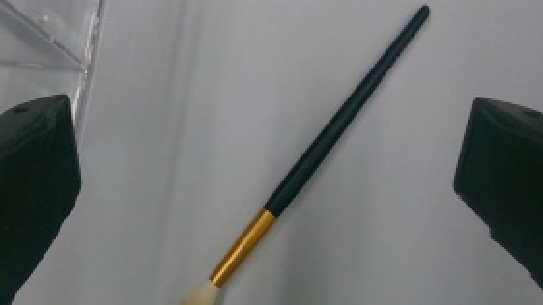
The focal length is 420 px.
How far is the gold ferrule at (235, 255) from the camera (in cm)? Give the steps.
Physical size ≈ 3.5 cm
Endpoints: (215, 282), (270, 212)
Size in the image = √((270 - 215)² + (282 - 212)²) = 89 px
Depth = focal length · physical size / size in the image = 420 · 3.5 / 89 = 16.5 cm
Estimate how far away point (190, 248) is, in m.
0.17
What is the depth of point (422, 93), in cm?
17.6
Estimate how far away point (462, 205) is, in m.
0.17
